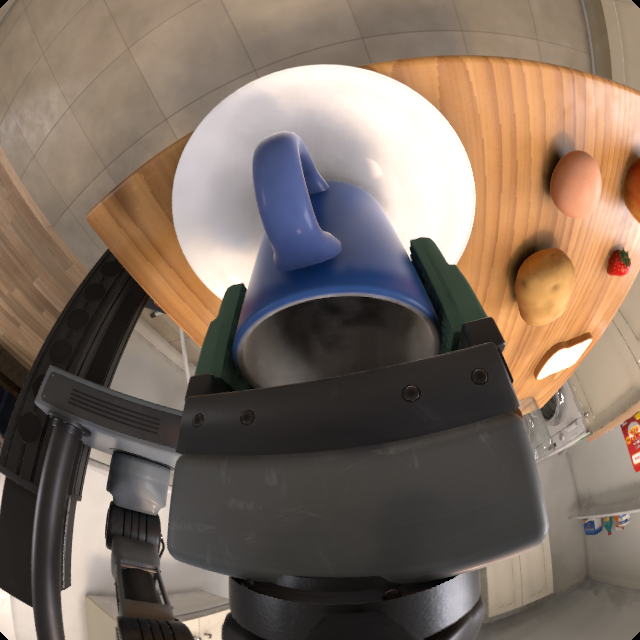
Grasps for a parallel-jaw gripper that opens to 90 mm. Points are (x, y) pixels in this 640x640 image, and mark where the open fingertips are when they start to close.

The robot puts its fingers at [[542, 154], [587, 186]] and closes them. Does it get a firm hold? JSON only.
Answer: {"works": true}

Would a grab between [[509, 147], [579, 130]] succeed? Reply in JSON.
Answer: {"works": false, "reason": "slips"}

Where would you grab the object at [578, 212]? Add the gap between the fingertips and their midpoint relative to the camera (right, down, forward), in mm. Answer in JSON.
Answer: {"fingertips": [[531, 165], [593, 151]], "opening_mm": 74, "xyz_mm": [178, -118, 110]}

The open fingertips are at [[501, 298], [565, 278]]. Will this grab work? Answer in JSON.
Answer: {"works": true}

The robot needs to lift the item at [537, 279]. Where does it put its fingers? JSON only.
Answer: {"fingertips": [[518, 316], [571, 250]]}

